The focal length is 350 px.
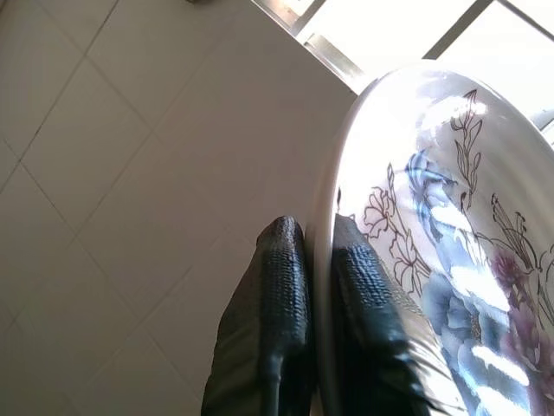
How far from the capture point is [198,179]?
20.20 inches

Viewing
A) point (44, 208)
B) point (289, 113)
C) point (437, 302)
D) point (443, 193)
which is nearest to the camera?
point (437, 302)

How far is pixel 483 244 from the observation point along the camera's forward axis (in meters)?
0.168

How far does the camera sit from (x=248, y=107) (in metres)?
0.480

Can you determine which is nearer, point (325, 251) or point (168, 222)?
point (325, 251)

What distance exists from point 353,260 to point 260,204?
0.415 meters

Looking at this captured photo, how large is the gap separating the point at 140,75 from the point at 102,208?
8.81 inches

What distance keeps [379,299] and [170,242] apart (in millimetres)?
507

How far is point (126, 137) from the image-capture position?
55.5cm

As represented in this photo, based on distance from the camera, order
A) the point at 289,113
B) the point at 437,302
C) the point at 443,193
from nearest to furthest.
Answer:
the point at 437,302 → the point at 443,193 → the point at 289,113

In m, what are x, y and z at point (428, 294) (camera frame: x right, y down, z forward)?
(0.056, 0.033, 0.128)

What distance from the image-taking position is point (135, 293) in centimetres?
56.2

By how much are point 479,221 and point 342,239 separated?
12.8cm

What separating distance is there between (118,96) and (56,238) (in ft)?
0.908

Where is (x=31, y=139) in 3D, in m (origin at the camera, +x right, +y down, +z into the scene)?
(-0.441, -0.117, 0.629)

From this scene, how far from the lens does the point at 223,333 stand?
0.203 feet

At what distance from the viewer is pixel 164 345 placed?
1.797 feet

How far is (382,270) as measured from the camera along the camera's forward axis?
0.221ft

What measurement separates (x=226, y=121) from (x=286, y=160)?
107 millimetres

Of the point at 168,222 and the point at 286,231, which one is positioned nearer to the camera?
the point at 286,231

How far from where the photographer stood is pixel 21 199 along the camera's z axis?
645 millimetres

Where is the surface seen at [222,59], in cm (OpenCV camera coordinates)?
(-7.4, -20.3, 49.0)

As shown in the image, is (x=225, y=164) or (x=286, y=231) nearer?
(x=286, y=231)
